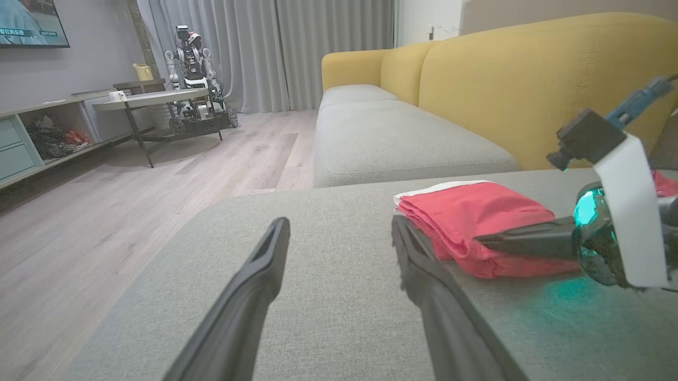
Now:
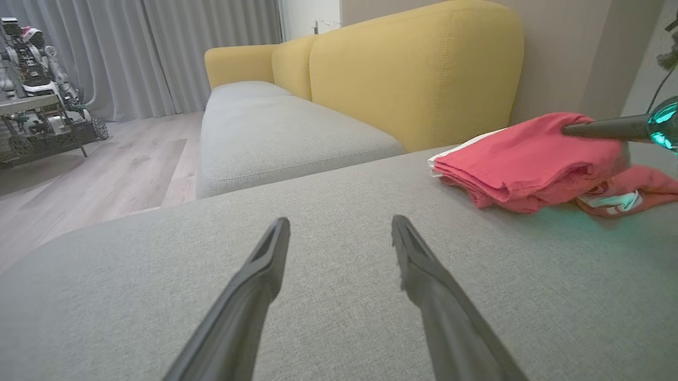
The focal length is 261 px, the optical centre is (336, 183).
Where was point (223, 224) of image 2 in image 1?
[353, 209]
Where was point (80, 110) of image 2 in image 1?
[221, 101]
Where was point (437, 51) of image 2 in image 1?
[575, 67]
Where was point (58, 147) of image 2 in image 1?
[202, 130]
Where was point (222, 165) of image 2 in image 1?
[340, 161]
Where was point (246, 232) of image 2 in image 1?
[373, 218]
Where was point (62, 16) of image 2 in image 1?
[215, 24]
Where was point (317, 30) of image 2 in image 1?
[432, 36]
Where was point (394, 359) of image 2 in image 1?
[506, 343]
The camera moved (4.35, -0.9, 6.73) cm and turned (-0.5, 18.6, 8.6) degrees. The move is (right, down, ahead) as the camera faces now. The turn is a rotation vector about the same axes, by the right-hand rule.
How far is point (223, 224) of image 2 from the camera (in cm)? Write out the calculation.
Same point in image 1: (353, 209)
Lens distortion: small
Without the rotation = (353, 209) rotated by (0.5, -18.6, -8.6) degrees = (271, 211)
Parallax in x = 271 - 223 = 48 px
Pixels from centre = 271 - 336 = -65 px
Depth = (focal length * move right - pixels from centre * move ahead) / parallax = (261 * 4.35 - (-65) * 6.73) / 48 = (1135.35 - (-437.45)) / 48 = 1572.8 / 48 = 32.8 cm
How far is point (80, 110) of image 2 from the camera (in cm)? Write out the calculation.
Same point in image 1: (221, 101)
Lens distortion: too large to triangulate
Depth by eye ≈ 218.2 cm
